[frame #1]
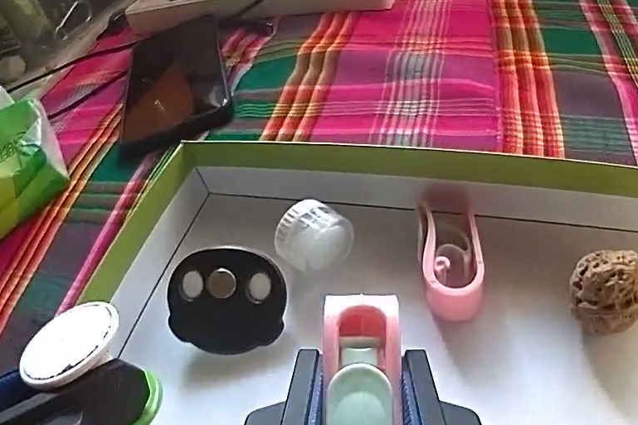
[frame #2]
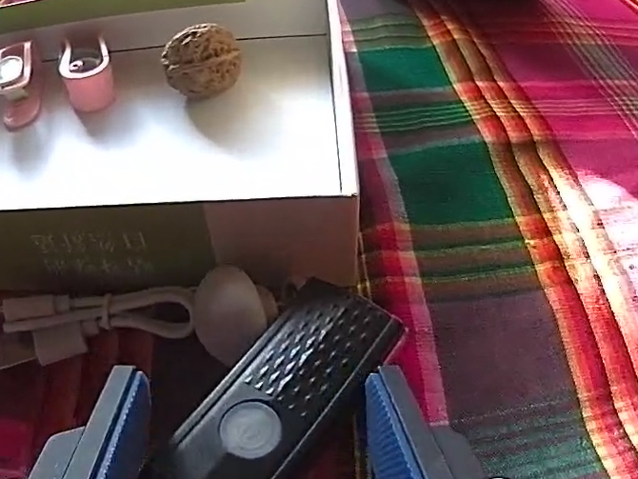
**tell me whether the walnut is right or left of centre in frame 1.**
right

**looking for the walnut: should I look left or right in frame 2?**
left

